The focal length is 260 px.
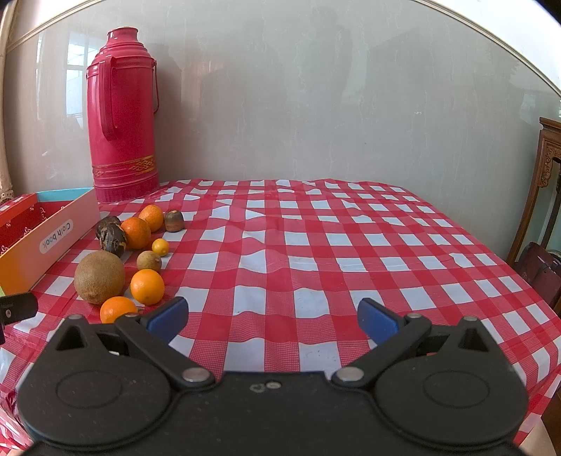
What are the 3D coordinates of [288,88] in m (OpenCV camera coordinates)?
(0.032, -0.322, 0.498)

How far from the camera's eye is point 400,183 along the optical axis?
1.962ft

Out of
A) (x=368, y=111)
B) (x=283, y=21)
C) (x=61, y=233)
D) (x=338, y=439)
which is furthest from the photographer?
(x=368, y=111)

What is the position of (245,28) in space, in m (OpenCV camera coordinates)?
(-0.061, -0.453, 0.429)

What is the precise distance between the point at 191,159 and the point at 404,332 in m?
0.574

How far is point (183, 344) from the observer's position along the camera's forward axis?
175 mm

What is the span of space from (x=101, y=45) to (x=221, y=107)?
0.382m

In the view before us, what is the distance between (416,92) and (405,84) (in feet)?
0.120

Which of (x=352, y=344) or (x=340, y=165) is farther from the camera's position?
(x=340, y=165)

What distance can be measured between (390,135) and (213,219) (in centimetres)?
46.0

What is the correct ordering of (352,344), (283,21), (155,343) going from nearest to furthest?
1. (155,343)
2. (352,344)
3. (283,21)

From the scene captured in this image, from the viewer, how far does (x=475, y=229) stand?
2.182 feet

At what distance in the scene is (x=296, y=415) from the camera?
0.044 metres

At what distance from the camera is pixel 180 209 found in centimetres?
40.4

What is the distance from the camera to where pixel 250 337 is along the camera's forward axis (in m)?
0.185

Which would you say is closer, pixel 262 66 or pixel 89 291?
pixel 89 291

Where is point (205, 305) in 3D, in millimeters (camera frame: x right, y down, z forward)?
(-58, 58, 216)

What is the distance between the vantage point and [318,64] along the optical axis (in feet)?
1.550

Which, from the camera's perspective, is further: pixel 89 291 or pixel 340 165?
pixel 340 165

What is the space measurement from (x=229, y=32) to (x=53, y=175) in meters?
0.612

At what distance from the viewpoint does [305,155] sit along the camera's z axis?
0.565 metres

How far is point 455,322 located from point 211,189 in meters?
0.458

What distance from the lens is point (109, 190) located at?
1.381 ft
